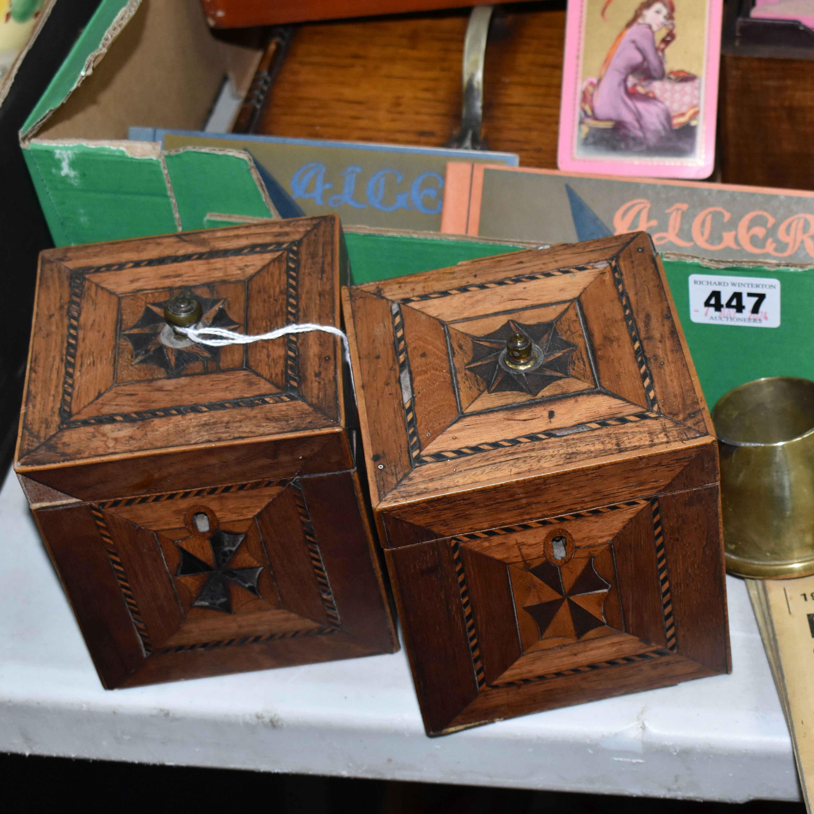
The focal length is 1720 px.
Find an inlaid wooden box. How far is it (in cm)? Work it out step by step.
Location: (542, 478)
Edge pixels: (502, 255), (579, 702)
Size in pixels = sqrt((579 - 502)**2 + (702 - 255)**2) = 454 px
Physical size ~ 14.5 cm
Distance from the camera = focal length * physical size / size in pixels = 1720 * 14.5 / 454 = 54.9 cm
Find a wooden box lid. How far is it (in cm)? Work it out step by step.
Location: (538, 409)
Edge pixels: (359, 391), (685, 354)
Size in pixels = sqrt((685 - 359)**2 + (391 - 354)**2) = 328 px
Physical size ~ 10.4 cm
Distance from the camera = focal length * physical size / size in pixels = 1720 * 10.4 / 328 = 54.5 cm
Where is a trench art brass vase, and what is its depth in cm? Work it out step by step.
Location: (790, 480)
Edge pixels: (766, 380), (812, 572)
Size in pixels = sqrt((812 - 766)**2 + (572 - 380)**2) = 197 px
Physical size ~ 7.0 cm
Distance from the camera = focal length * physical size / size in pixels = 1720 * 7.0 / 197 = 61.1 cm
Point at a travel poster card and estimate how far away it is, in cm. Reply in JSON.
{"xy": [646, 212], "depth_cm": 65.2}
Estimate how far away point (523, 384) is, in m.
0.541
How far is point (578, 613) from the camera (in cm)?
56.2
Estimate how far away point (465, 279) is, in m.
0.574
